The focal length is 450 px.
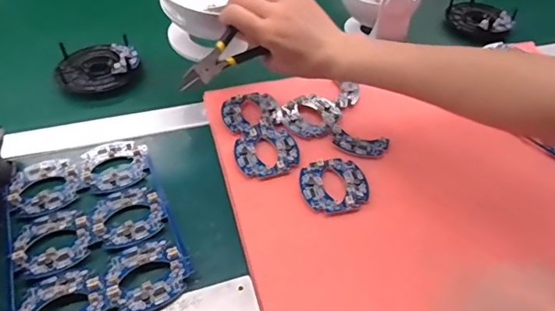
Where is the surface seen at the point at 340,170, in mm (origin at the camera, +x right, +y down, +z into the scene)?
(65, 15, 453)

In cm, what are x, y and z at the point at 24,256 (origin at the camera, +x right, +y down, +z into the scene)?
(-21.5, 8.5, 39.7)

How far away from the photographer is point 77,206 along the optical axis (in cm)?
43.9

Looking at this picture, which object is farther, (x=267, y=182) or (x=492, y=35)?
(x=492, y=35)

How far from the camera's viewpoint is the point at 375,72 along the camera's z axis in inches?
16.38

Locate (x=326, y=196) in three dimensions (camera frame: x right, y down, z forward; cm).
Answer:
(4.8, 3.9, 42.9)

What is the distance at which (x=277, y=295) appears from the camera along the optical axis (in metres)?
0.370

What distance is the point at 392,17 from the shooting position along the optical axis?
0.595 metres

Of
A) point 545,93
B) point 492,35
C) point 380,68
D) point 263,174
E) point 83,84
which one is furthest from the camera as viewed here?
point 492,35

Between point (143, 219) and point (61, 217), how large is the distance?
74mm

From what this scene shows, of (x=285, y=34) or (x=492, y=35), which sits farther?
(x=492, y=35)

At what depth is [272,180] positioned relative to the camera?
1.471 feet

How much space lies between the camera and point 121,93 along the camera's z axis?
22.87 inches

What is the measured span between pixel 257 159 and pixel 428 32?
37.4cm

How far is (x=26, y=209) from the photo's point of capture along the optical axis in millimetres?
434

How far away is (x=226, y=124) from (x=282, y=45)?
0.119 metres

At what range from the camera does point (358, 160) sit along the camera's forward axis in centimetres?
46.4

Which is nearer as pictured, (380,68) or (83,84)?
(380,68)

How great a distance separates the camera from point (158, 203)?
436mm

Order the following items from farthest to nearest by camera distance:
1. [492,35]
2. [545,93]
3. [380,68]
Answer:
[492,35], [380,68], [545,93]

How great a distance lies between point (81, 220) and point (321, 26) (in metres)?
0.294

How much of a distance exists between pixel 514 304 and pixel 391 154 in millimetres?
214

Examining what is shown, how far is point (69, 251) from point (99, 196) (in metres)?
0.063
